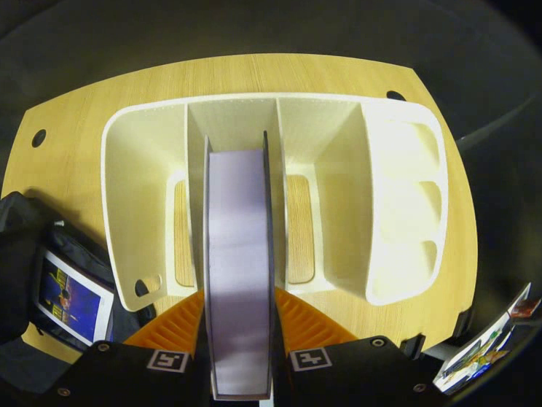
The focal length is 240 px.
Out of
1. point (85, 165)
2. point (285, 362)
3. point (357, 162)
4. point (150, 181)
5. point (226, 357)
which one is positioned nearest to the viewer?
point (285, 362)

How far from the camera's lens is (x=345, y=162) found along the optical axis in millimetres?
255

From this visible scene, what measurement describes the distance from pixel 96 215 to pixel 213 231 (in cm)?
33.9

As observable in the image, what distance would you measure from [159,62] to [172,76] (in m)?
0.060

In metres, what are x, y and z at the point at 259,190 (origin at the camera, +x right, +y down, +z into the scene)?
(-0.006, -0.008, 0.127)

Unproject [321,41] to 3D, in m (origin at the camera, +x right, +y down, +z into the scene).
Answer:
(0.121, -0.367, 0.362)

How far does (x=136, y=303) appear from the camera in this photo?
0.215m

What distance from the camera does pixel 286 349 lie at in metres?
0.077

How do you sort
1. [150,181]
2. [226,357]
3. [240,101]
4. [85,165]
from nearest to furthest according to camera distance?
[226,357] → [240,101] → [150,181] → [85,165]

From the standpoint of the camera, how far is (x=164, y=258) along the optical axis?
316mm

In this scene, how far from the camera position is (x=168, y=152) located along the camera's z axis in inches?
10.72

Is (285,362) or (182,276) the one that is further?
(182,276)

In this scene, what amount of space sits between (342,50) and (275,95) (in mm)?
379

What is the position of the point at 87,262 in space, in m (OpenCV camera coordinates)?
(-0.280, 0.110, 0.270)

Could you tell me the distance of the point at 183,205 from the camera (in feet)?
1.103

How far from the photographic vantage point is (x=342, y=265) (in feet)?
0.891

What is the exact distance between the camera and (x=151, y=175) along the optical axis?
0.955 feet

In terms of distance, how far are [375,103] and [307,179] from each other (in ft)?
0.603

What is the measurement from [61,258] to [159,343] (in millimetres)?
350

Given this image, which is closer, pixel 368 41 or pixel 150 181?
pixel 150 181

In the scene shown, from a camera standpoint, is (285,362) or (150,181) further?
(150,181)

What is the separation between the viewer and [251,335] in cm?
10.5

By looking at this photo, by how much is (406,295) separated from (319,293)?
149 millimetres
